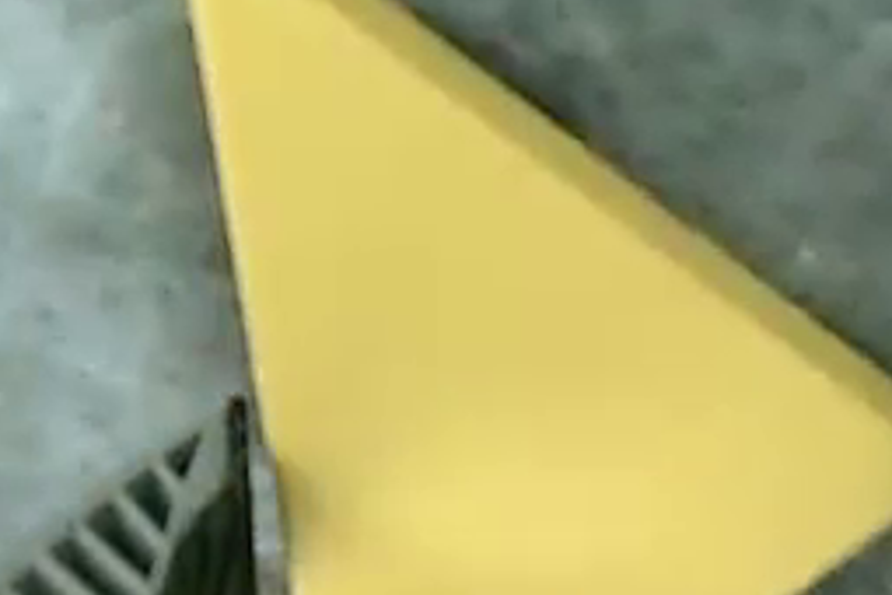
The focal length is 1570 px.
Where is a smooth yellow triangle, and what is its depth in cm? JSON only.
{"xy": [568, 446], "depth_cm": 11.9}
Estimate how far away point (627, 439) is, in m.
0.118
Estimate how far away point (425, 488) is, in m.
0.121
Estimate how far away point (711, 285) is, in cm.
11.2
